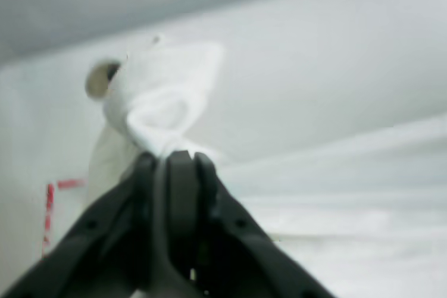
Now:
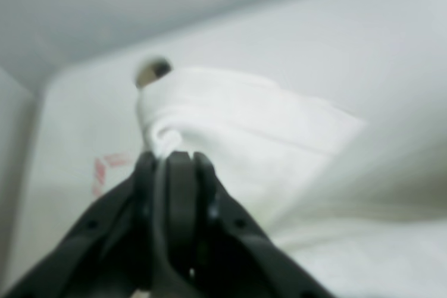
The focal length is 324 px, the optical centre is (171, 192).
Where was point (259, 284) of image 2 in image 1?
on the gripper
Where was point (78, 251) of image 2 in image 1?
on the gripper
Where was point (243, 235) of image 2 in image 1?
on the gripper
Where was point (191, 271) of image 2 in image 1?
on the gripper
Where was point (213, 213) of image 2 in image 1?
on the gripper
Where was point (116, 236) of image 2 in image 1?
on the gripper
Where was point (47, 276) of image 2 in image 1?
on the gripper
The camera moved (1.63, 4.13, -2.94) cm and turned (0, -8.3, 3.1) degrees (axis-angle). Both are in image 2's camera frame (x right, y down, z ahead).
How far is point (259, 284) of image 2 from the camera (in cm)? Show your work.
In image 1: it moves with the camera, so can't triangulate
Depth ≈ 6.8 cm
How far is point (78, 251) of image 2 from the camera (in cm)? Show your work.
In image 1: it moves with the camera, so can't triangulate
Depth ≈ 7.4 cm
